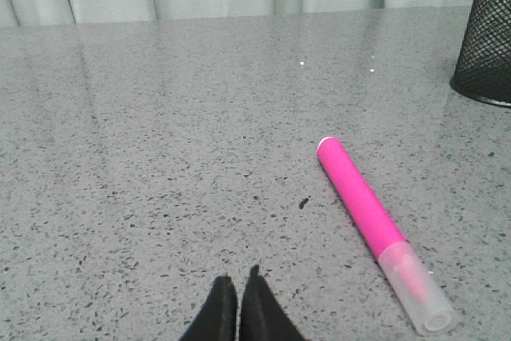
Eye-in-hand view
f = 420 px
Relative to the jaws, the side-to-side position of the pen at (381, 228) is 6.4 cm right.
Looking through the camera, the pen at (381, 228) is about 18.4 cm away.
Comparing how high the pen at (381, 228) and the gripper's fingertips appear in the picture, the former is higher.
